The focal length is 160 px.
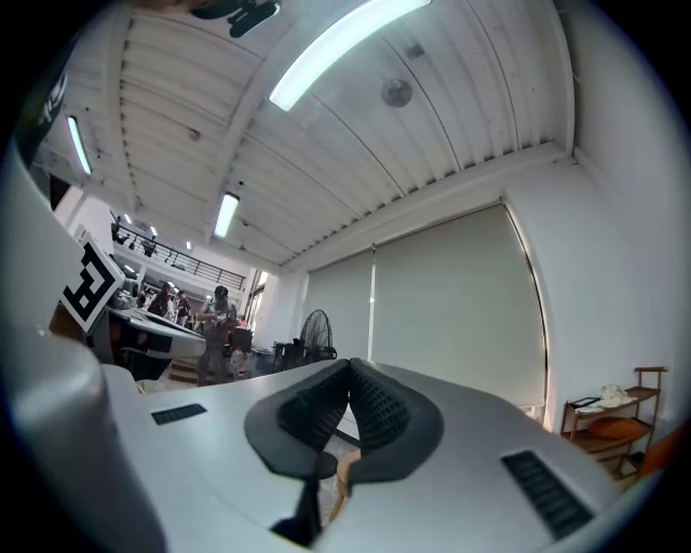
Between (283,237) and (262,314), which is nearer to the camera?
(283,237)

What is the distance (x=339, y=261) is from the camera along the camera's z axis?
10.387 ft

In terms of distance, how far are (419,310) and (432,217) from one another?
3.884 feet

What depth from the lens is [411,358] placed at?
161.1cm

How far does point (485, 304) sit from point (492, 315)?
0.446 feet

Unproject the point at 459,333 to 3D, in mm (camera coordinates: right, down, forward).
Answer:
(1098, 576, 1377)

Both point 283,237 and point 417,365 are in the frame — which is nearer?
point 417,365

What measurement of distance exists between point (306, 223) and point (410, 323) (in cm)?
234.7

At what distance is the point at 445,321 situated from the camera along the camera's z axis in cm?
152.0

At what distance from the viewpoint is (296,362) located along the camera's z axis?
2.139 m

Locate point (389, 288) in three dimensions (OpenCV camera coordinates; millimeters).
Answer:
(556, 190, 2155)

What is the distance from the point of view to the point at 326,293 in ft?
10.194

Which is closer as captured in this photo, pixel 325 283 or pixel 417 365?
pixel 417 365

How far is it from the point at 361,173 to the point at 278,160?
1.059 meters

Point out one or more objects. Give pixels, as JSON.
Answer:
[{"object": "long tube", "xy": [335, 49]}]

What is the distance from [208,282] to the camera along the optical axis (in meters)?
6.696

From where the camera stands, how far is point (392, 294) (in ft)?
6.859

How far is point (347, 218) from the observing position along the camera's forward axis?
264.2cm
